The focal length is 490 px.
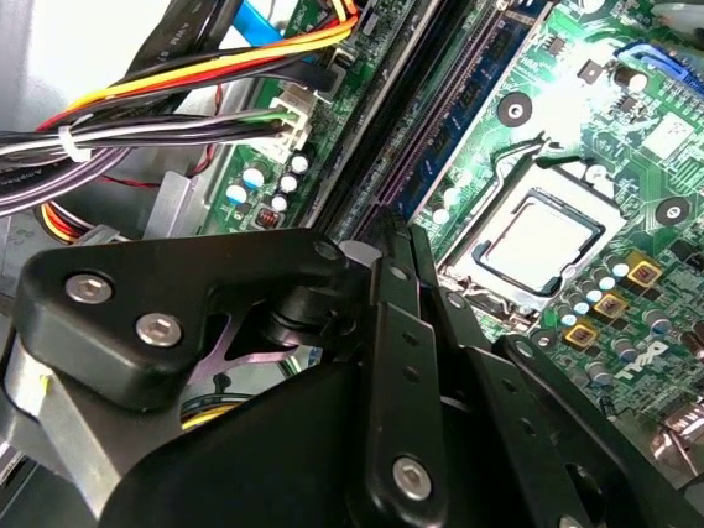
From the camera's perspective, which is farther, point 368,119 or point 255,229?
point 255,229

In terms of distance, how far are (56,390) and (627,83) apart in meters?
0.18

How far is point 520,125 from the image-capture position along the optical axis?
0.17 metres

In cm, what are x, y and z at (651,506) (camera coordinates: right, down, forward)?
(5.3, 4.3, 8.3)

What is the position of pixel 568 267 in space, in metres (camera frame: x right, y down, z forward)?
(0.086, 0.001, 0.193)

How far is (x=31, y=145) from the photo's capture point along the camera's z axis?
4.91 inches

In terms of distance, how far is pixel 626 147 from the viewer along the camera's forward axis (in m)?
0.17

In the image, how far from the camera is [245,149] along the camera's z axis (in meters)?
0.18

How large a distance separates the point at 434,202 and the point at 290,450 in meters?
0.14

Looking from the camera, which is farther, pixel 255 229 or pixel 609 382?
pixel 609 382

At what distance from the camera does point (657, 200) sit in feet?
0.59

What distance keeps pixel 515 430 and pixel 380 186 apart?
11.6 centimetres

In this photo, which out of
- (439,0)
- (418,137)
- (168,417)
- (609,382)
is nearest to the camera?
(168,417)

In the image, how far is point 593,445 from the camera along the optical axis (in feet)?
0.32

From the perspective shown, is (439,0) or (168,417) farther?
(439,0)

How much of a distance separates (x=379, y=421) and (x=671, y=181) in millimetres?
164

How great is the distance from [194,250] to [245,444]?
4.3cm

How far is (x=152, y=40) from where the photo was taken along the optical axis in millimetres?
116

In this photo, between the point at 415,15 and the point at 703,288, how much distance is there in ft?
0.53

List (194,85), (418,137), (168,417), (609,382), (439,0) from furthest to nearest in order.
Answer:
1. (609,382)
2. (418,137)
3. (439,0)
4. (194,85)
5. (168,417)

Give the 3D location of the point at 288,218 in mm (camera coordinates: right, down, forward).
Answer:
(-24, -18, 190)

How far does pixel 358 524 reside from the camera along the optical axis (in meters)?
0.06

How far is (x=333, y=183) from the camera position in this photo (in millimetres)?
167
